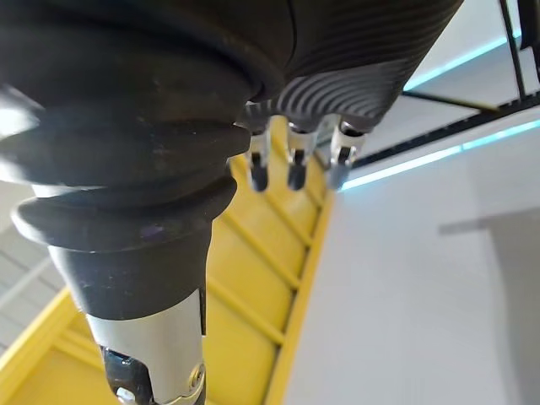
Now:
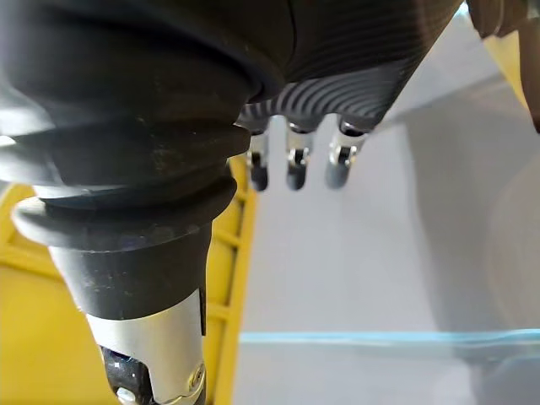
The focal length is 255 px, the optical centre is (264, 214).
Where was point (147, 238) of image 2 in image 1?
on the gripper
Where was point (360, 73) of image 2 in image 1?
on the gripper
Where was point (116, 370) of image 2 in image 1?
on the gripper
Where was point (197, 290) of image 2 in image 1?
on the gripper
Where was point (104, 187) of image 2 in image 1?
on the gripper
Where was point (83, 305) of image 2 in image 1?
on the gripper
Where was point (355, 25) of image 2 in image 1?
on the gripper
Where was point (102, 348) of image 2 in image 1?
on the gripper
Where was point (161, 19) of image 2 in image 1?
on the gripper
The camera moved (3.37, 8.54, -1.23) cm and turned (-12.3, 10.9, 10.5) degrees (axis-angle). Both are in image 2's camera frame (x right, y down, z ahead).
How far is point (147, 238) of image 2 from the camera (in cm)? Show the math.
Match in image 1: it moves with the camera, so can't triangulate
Depth by eye ≈ 6.0 cm
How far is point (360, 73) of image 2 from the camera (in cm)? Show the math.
Match in image 1: it moves with the camera, so can't triangulate
Depth by eye ≈ 7.8 cm
